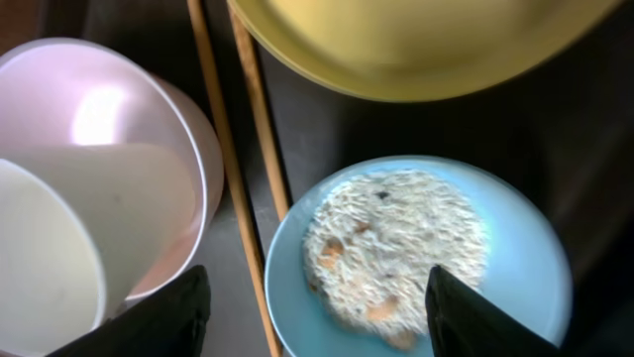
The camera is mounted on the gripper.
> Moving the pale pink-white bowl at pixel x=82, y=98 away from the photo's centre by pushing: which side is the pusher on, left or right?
Right
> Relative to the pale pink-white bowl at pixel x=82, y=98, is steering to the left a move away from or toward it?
Toward
